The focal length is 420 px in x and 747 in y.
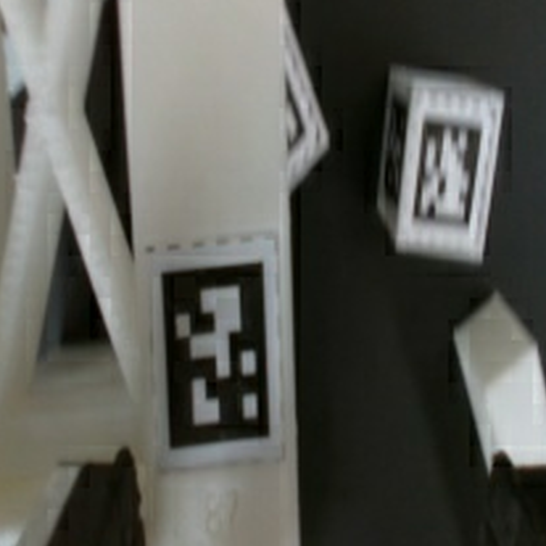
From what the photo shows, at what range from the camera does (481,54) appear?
16.4 cm

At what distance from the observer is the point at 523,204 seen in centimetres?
17.5

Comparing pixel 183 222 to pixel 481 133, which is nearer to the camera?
pixel 183 222

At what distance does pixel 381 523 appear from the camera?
0.204m

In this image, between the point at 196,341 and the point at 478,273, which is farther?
the point at 478,273

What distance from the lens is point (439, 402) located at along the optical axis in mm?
192

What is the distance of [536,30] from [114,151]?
0.169 meters

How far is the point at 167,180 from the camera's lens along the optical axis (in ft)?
0.348

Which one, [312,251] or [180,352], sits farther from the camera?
[312,251]

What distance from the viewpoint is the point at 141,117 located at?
0.105m

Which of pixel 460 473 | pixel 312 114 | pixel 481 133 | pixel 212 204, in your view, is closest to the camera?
pixel 212 204

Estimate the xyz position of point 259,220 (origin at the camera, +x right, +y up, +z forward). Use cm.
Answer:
(-0.3, 0.8, 10.6)

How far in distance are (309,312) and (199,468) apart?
0.279ft

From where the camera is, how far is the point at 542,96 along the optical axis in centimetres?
16.7

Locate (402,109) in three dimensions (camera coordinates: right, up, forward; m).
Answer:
(0.046, 0.033, 0.147)

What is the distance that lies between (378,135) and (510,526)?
110 millimetres

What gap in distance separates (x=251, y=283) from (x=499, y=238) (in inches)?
4.97

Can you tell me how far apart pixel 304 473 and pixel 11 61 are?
15.4 cm

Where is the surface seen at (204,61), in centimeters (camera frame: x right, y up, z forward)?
(-1.7, 2.9, 10.3)

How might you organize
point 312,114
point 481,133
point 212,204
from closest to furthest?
point 212,204, point 481,133, point 312,114

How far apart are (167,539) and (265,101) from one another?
0.223 ft

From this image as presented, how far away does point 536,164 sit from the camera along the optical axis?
0.172 m

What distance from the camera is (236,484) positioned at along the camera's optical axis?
109 millimetres
